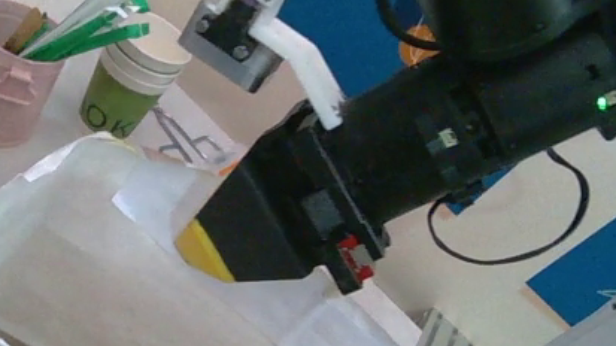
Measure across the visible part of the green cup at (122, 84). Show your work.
Physical span ≈ 15.0 cm
Endpoints: (88, 127), (171, 24)
Apparent span = sqrt((171 - 88)^2 + (127 - 24)^2) = 132 px
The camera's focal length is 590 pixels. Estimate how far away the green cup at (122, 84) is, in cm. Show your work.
Distance = focal length * physical span / apparent span = 590 * 15.0 / 132 = 67.0 cm
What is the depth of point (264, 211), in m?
0.246
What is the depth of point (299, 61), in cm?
23.7
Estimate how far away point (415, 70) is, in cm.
23.8
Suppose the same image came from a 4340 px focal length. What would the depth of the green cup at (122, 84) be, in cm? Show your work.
Distance = focal length * physical span / apparent span = 4340 * 15.0 / 132 = 493.2 cm
